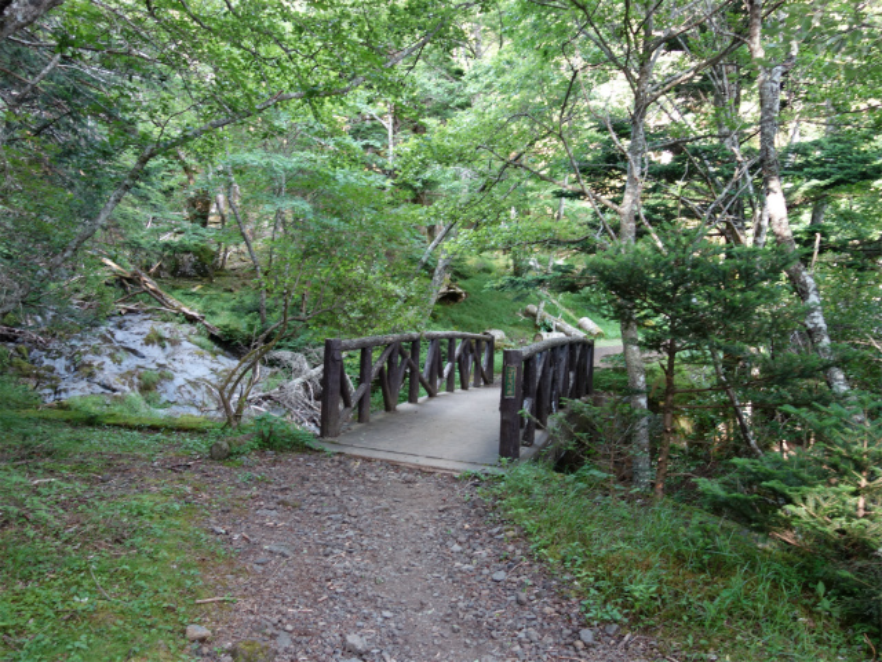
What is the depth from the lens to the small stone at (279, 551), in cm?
339.5
